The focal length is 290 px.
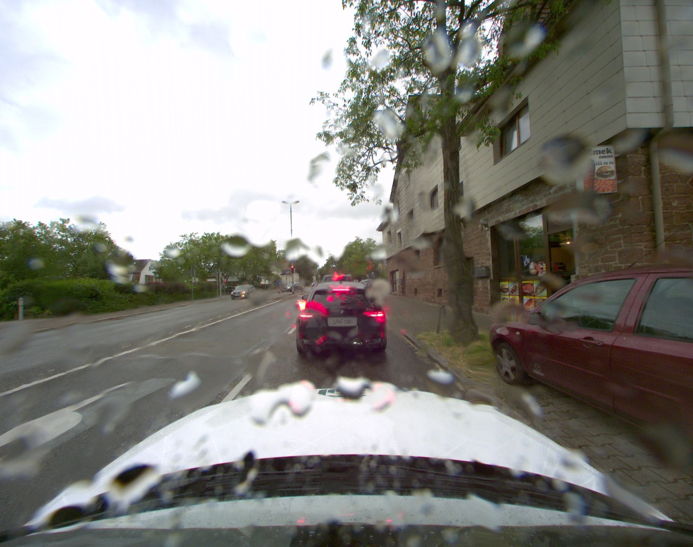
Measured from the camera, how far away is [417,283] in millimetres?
17880

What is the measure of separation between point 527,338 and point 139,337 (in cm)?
947

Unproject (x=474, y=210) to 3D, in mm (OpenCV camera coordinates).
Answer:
(4584, -2229, 10571)

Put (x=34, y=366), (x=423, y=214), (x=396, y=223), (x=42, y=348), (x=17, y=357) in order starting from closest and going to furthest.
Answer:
(x=34, y=366) < (x=17, y=357) < (x=42, y=348) < (x=423, y=214) < (x=396, y=223)

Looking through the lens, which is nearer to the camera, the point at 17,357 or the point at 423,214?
the point at 17,357

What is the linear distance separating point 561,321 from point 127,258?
50.5 metres

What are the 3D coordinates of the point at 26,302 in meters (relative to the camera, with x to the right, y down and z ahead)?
(-18.35, 1.65, 15.88)

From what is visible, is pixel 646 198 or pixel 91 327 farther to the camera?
pixel 91 327

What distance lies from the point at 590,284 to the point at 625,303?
340 millimetres

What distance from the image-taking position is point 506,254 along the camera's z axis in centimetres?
961

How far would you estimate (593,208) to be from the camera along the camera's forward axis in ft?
20.2

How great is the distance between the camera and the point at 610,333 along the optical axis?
96.9 inches

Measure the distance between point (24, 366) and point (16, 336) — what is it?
725 centimetres

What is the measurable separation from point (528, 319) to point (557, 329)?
1.27ft

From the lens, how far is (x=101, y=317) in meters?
15.2

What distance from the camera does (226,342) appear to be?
7110 millimetres

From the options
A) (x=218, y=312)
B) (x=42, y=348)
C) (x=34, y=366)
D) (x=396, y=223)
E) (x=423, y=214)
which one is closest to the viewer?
(x=34, y=366)

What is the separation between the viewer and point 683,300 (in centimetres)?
235

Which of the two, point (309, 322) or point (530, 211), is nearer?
point (309, 322)

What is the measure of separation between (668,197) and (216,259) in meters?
55.9

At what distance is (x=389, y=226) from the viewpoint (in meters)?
24.7

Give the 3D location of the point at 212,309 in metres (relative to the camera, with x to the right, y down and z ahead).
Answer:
(-8.13, 2.13, 17.07)

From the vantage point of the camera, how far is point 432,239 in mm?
15324
